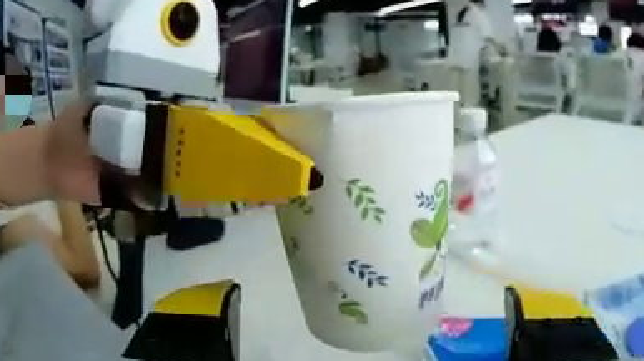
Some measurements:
Cutting the photo along a vertical line between the paper cup and the bottle at (476, 178), which half, right or left, would the paper cup end up in?
Left
Answer false or true: the paper cup is to the left of the bottle at (476, 178).
True
If a depth map placed the bottle at (476, 178) at the distance where the blue packet at (465, 356) really is, would the mapped distance for the bottle at (476, 178) be too low or too high?
Too low
Suppose a haze effect is added that grows stronger toward the top of the picture; which of the paper cup or the blue packet at (465, 356) looks hazier?
The paper cup
